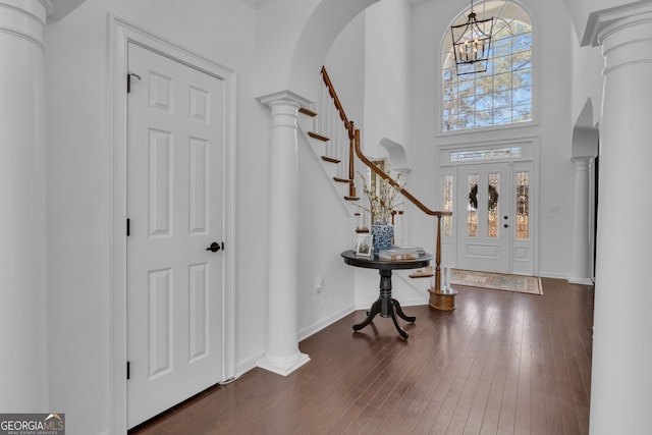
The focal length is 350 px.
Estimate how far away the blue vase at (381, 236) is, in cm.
329.9
